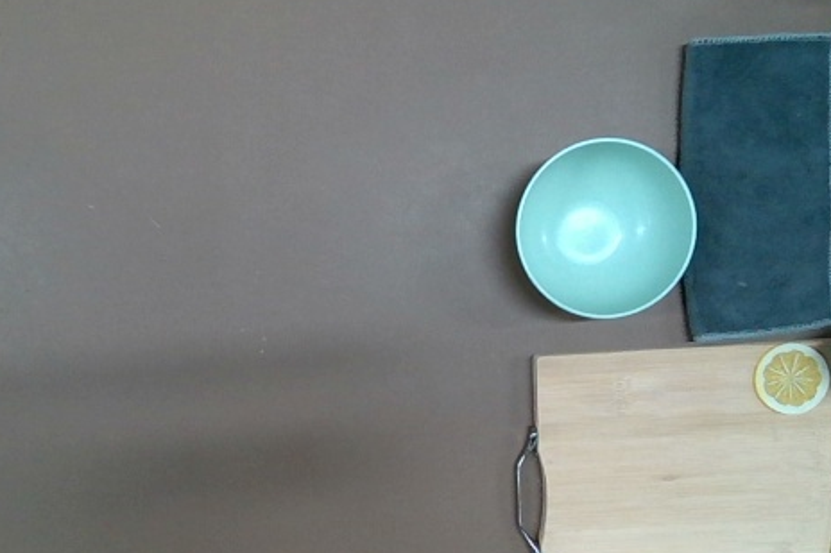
the lemon slice seen at (790, 374) width across - 2.3 inches
